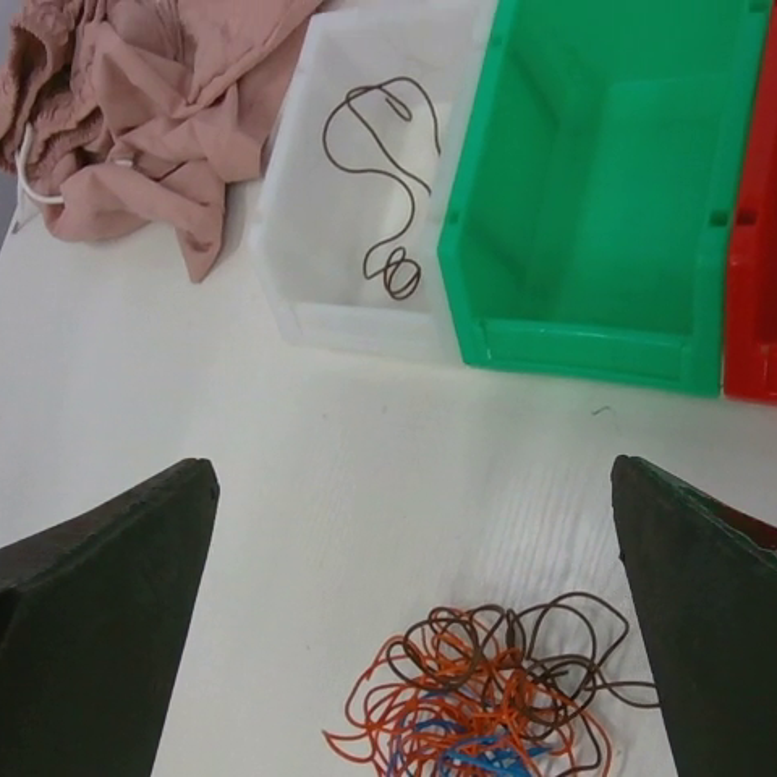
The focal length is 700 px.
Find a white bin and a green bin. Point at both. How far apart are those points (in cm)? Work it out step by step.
White bin: at (331, 211), depth ≈ 41.1 cm
Green bin: at (588, 217), depth ≈ 36.5 cm
Gap across the image ≈ 14.1 cm
Depth gap = 41.1 - 36.5 = 4.6 cm
Straight-line distance = √(gap across the image² + depth gap²) = √(14.1² + 4.6²) = 14.8 cm
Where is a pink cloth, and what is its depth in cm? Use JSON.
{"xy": [144, 81], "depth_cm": 48.2}
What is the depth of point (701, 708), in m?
0.102
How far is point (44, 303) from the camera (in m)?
0.602
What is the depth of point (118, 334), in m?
0.542
